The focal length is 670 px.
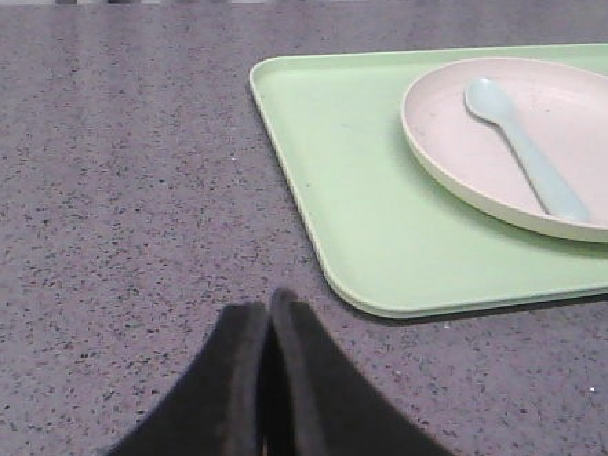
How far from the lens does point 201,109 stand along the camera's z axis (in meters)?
0.48

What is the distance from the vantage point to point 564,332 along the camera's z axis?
1.148ft

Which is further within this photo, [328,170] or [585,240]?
[328,170]

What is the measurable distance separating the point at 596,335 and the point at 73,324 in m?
0.26

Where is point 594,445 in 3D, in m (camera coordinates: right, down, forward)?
(0.122, 0.092, 0.301)

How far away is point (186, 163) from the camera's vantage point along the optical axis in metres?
0.42

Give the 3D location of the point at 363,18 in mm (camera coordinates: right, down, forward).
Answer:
(56, -197, 630)

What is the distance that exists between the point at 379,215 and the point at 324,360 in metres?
0.31

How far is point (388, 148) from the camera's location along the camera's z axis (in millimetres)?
458

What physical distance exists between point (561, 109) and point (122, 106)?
31.9 centimetres

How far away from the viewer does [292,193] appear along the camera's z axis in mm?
397

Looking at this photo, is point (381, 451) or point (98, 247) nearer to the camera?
point (381, 451)

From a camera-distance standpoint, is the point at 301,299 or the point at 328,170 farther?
the point at 328,170

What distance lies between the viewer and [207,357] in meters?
0.10

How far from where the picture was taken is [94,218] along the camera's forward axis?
0.38 m

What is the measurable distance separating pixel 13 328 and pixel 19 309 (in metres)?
0.01

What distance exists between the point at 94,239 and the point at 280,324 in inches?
10.87

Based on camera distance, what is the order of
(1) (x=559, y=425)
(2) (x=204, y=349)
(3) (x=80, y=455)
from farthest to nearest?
(1) (x=559, y=425), (3) (x=80, y=455), (2) (x=204, y=349)

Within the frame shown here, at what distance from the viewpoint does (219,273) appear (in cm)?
35.4

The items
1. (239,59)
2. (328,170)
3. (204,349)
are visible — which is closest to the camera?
(204,349)

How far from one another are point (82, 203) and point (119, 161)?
0.04m

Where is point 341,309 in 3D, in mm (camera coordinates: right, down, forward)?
(19, 41, 345)

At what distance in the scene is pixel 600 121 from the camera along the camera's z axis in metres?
0.50
